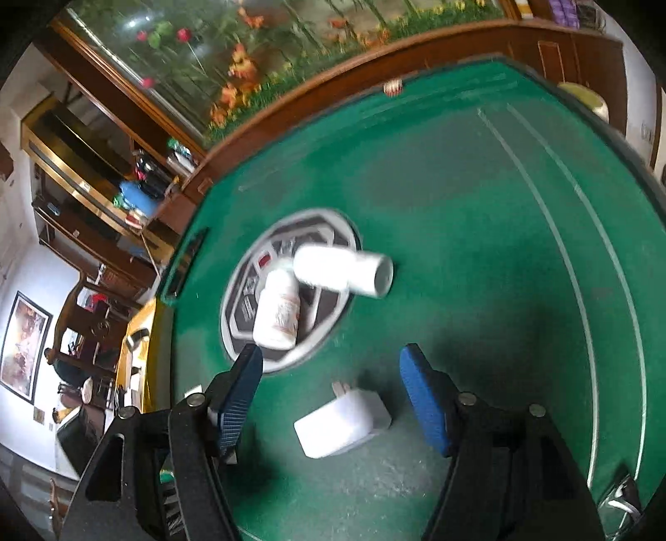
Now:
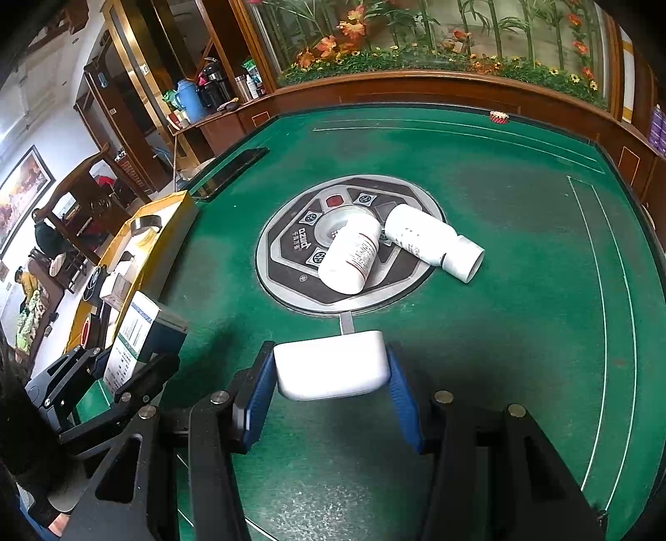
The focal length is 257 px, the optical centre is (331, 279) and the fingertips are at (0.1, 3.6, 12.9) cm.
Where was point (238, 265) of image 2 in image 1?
[213, 349]
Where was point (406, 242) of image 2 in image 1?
[315, 282]
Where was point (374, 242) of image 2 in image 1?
[289, 297]
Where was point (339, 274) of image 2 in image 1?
[270, 338]
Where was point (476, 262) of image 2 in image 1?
[379, 274]
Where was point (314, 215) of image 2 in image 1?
[252, 282]
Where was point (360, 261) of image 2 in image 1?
[280, 322]
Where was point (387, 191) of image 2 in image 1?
[304, 229]
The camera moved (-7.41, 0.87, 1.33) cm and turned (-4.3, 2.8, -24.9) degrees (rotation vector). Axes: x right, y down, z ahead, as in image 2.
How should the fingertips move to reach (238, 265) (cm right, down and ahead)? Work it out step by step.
Same point in image 1: (213, 349)
Lens distortion: too large to triangulate
Depth ~ 25.7 cm
Right of the camera ~ -9.8 cm
Down from the camera ~ -1.5 cm
From the fingertips = (right, down, depth) - fingertips = (-9.8, -1.5, 25.7) - (0.1, 3.6, 12.9) = (-9.9, -5.1, 12.8) cm
Would the fingertips close on that exact spot? no
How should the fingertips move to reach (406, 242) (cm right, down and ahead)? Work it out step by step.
Same point in image 1: (315, 282)
Lens distortion: small
Corrected for the turn = (315, 282) rotated by (4.3, -2.8, 24.9) degrees = (307, 253)
Shift in x = 307 - 406 = -99 px
Pixels from centre = 307 - 331 = -24 px
Depth = (focal length * move right - pixels from centre * move ahead) / shift = (257 * (-7.41) - (-24) * 1.33) / (-99) = (-1904.37 - (-31.92)) / (-99) = -1872.45 / (-99) = 18.9 cm
Right of the camera ~ 5.7 cm
Down from the camera ~ -2.9 cm
From the fingertips = (right, down, depth) - fingertips = (5.7, -2.9, 18.9) - (0.1, 3.6, 12.9) = (5.6, -6.5, 6.0) cm
Would the fingertips close on that exact spot? no
